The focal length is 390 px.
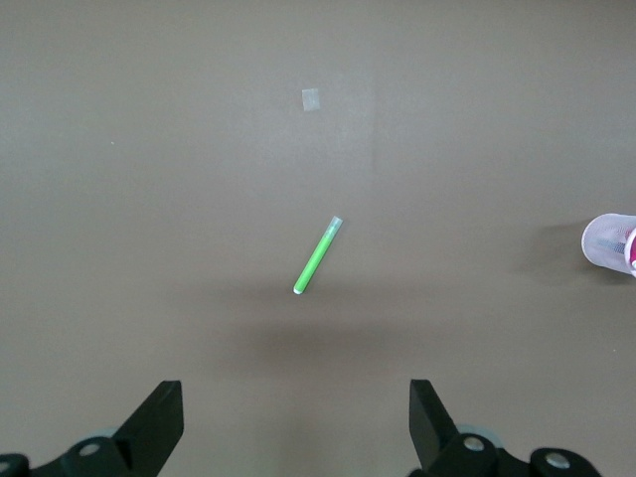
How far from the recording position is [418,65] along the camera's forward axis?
1.789ft

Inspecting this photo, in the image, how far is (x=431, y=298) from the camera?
59.4cm

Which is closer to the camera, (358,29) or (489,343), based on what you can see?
(358,29)

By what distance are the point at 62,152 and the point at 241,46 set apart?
1.030 ft

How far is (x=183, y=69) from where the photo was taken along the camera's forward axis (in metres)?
0.553

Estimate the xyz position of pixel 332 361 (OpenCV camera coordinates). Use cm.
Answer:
(1.8, 18.8, 61.2)

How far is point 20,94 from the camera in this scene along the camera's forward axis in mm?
564

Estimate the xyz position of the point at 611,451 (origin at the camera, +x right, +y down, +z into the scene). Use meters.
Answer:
(0.470, 0.338, 0.620)

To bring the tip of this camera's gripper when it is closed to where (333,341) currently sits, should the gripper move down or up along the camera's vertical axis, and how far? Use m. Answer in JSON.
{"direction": "down", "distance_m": 0.093}

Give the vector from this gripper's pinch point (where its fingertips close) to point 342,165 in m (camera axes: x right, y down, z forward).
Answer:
(0.042, -0.176, 0.404)

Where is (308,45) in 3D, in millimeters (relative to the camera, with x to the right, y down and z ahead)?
(-18, -281, 545)

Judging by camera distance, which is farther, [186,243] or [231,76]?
[186,243]

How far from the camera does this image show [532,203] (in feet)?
1.869

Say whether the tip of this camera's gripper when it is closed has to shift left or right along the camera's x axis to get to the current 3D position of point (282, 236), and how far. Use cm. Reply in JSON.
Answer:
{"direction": "left", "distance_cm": 4.8}

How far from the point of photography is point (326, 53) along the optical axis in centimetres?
54.6

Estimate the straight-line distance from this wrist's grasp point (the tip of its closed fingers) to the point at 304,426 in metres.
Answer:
0.525

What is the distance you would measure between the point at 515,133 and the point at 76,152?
0.651 m

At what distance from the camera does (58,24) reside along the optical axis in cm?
54.8

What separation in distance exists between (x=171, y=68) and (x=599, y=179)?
64.7 cm

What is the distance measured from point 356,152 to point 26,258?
540 millimetres

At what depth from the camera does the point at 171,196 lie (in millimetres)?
581

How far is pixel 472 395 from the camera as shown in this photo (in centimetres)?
61.5

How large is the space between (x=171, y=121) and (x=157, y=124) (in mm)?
22

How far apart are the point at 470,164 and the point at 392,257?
179 millimetres

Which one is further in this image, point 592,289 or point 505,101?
point 592,289
